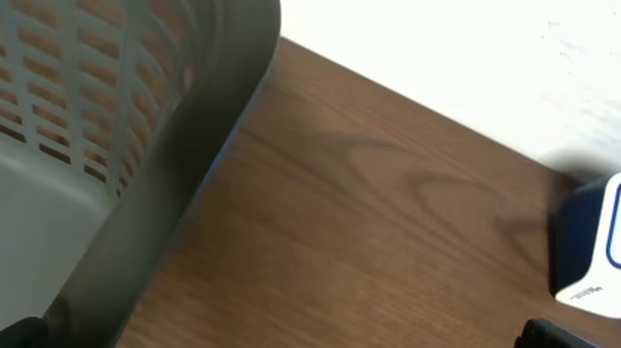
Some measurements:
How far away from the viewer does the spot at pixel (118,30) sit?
220 mm
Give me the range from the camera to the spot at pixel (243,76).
149 mm
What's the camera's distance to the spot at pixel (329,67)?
523 mm
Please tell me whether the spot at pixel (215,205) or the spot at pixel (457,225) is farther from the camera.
The spot at pixel (457,225)
